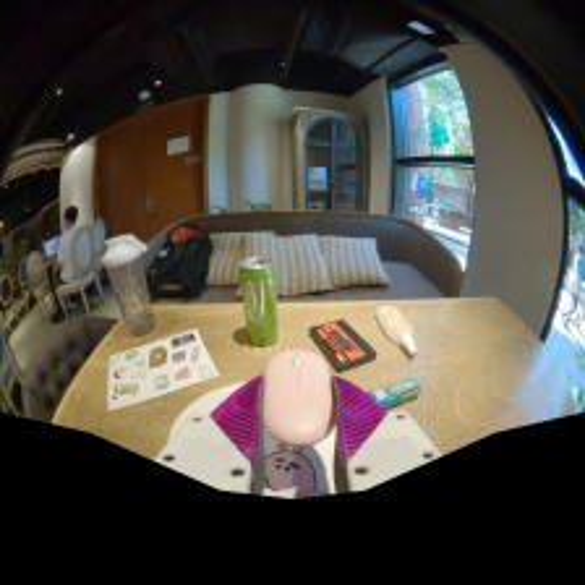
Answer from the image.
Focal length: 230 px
Prompt: How far from the camera would you say the spot at pixel 215,382 is (cm)? Digits only.
Response: 32

Prompt: Of the spot at pixel 288,434 and the spot at pixel 280,215, which has the smaller depth?
Response: spot at pixel 288,434

Prompt: Estimate the distance between the camera and the spot at pixel 131,225. Answer in cm. Digits only.
Response: 261

Prompt: Find the depth of the spot at pixel 429,437. Answer in cm. Digits only.
Response: 21

